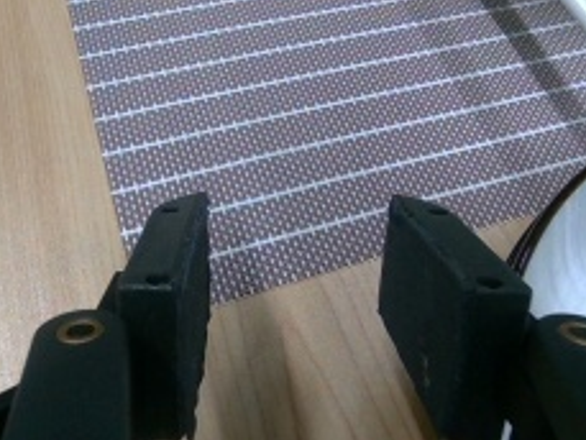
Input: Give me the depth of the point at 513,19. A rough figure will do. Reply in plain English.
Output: In this image, the depth of the point at 513,19 is roughly 20 cm.
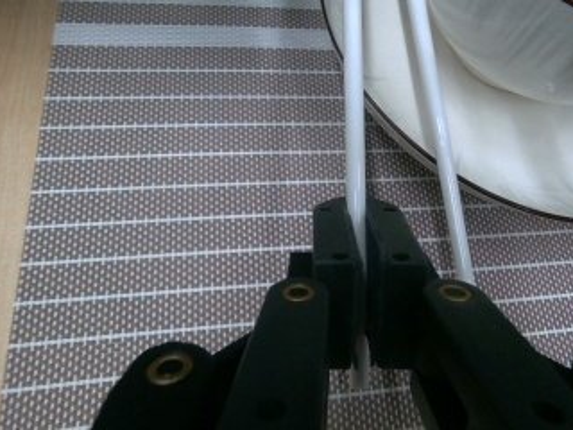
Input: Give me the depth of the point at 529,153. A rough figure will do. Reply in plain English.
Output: In this image, the depth of the point at 529,153 is roughly 15 cm.
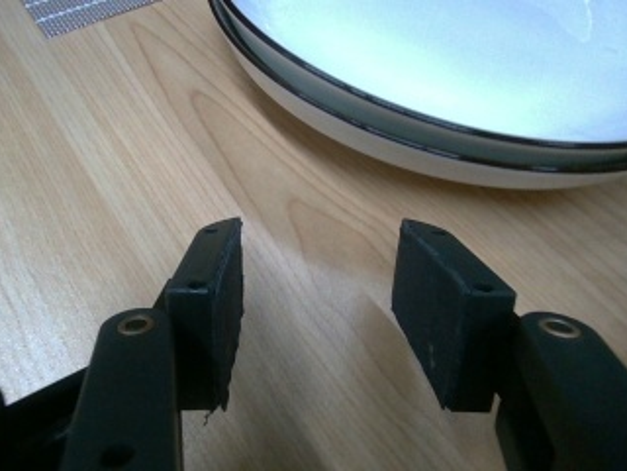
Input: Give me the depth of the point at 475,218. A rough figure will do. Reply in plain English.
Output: In this image, the depth of the point at 475,218 is roughly 14 cm.
